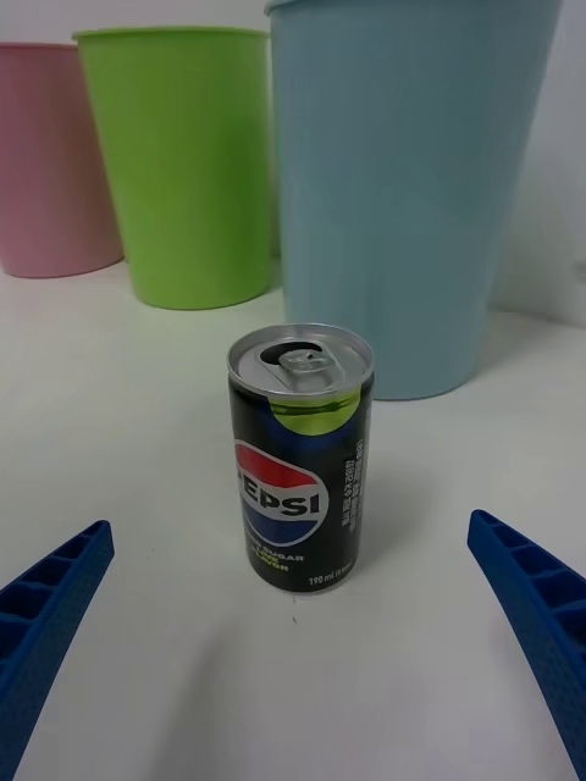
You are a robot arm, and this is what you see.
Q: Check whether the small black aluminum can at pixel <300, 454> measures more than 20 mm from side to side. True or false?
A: true
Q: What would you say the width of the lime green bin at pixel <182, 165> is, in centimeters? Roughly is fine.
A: 15 cm
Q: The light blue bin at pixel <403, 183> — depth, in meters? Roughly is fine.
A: 0.25 m
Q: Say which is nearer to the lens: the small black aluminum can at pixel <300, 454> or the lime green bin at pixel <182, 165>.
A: the small black aluminum can
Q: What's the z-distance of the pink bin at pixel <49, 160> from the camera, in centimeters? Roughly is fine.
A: 49 cm
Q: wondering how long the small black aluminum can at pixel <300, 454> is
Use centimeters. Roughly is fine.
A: 11 cm
